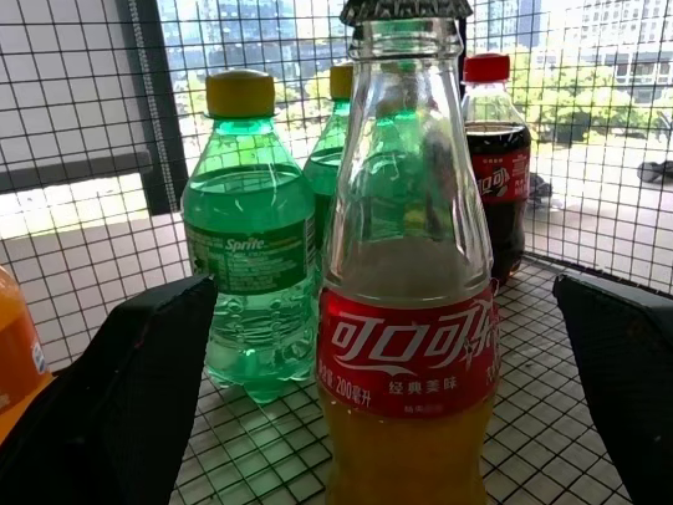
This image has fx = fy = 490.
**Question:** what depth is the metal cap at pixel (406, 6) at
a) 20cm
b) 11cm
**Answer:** b) 11cm

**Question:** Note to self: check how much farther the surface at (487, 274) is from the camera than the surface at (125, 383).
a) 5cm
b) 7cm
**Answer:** b) 7cm

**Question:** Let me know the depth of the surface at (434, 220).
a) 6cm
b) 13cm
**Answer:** b) 13cm

